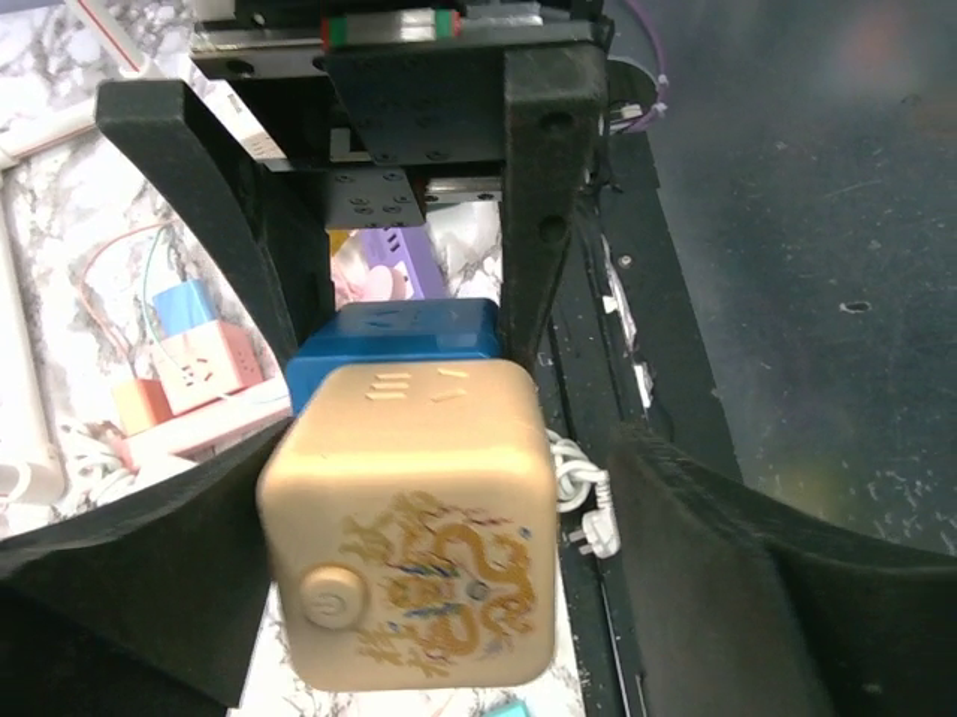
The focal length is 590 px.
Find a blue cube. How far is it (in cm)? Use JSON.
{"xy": [184, 306], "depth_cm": 47.2}
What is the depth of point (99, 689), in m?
0.072
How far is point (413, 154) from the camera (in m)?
0.166
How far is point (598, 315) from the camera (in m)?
0.514
